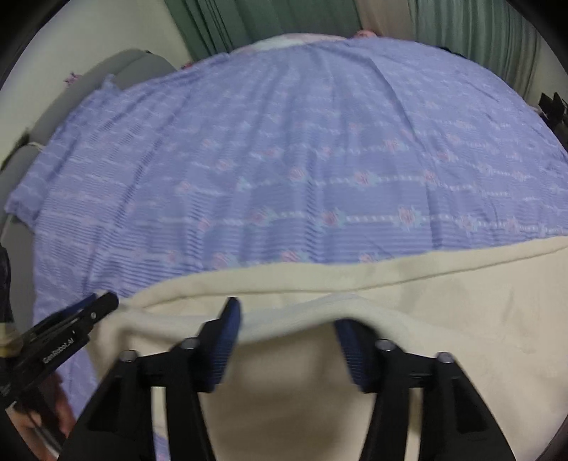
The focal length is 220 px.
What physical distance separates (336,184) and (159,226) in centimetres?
25.2

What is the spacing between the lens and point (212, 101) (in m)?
0.458

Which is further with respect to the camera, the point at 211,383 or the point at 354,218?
the point at 354,218

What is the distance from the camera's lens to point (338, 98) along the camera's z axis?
1.100ft

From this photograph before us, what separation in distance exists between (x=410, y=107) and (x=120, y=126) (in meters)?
0.697

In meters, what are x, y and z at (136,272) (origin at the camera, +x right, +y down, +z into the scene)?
(-0.217, 0.043, 0.261)

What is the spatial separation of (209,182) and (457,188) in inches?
13.47

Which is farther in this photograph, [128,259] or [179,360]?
[128,259]

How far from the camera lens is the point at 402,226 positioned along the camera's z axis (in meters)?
0.209

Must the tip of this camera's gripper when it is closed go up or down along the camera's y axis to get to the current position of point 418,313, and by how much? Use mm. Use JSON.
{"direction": "down", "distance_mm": 27}

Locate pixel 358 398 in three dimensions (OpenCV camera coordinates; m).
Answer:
(0.061, 0.133, 0.146)

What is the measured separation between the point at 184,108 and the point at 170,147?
20.9cm

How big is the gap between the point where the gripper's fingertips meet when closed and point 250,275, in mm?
90

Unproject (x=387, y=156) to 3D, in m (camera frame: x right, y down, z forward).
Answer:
(0.133, -0.115, 0.251)

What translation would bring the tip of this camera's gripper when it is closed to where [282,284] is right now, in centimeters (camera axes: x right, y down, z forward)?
(-0.5, 0.2, 7.2)

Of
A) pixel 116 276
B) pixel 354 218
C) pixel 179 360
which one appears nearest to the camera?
pixel 179 360

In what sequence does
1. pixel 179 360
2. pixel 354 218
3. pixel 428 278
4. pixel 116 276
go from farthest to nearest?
pixel 116 276 → pixel 354 218 → pixel 428 278 → pixel 179 360

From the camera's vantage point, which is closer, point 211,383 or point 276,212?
point 211,383

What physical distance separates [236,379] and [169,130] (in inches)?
21.43

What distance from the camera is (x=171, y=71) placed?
0.861m

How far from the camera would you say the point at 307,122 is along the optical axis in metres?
0.311

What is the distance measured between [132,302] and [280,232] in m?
0.214

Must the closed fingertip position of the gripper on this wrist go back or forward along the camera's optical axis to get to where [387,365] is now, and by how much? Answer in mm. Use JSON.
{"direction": "back", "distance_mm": 63}

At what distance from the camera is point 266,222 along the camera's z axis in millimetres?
245

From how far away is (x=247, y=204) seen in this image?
262mm

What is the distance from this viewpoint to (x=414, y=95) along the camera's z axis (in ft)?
1.020

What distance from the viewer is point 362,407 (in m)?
0.138
